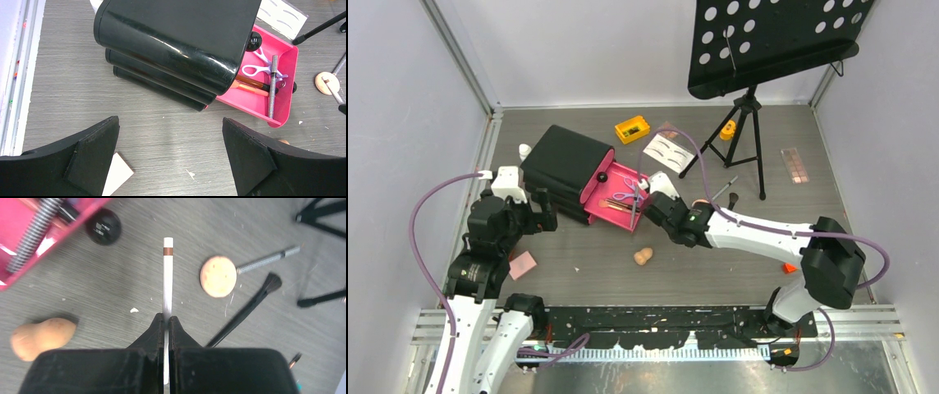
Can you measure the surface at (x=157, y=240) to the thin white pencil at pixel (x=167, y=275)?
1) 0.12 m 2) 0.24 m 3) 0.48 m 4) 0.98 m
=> 1)
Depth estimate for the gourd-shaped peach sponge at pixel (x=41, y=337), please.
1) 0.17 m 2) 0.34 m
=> 1)
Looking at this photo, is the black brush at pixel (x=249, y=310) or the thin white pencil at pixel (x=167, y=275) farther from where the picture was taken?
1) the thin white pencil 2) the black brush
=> 2)
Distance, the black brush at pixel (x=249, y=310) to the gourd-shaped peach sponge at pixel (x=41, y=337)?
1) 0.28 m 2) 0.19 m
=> 1)
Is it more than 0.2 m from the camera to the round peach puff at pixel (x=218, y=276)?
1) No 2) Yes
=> 2)
